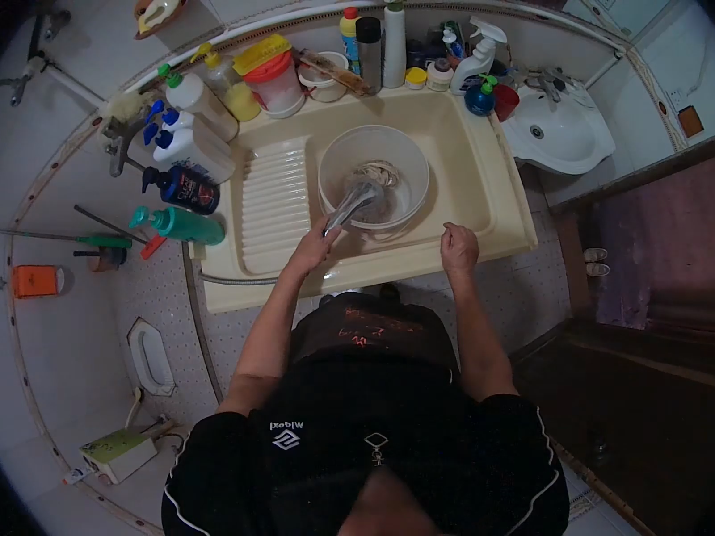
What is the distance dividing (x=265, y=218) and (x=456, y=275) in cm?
47.4

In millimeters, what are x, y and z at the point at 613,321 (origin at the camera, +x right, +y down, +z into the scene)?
(1763, 387, 1244)

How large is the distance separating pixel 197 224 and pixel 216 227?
6.0 centimetres

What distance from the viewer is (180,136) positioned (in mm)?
411

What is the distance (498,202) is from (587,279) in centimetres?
132.0

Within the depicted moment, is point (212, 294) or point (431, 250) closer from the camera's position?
point (212, 294)

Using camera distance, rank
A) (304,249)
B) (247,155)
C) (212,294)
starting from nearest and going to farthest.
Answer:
(304,249)
(212,294)
(247,155)

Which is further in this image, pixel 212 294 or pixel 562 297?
pixel 562 297

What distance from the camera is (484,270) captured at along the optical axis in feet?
4.218

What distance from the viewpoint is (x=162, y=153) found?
40.9 cm

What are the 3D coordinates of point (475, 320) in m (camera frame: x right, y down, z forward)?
(0.209, 0.094, 0.453)

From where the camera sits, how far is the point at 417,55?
491 mm

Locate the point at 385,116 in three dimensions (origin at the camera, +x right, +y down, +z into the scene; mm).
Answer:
(83, -462, 747)

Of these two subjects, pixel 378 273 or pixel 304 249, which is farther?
pixel 378 273

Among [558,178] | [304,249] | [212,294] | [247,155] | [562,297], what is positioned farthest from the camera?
[562,297]

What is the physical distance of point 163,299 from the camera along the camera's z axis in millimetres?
1309

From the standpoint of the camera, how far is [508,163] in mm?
568

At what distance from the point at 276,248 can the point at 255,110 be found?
0.374m

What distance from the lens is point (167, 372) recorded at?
1.258m

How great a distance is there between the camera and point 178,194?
1.546ft

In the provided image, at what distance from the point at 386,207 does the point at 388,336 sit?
40.6 centimetres

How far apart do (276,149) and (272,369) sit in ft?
1.928

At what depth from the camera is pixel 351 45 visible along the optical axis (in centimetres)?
46.2
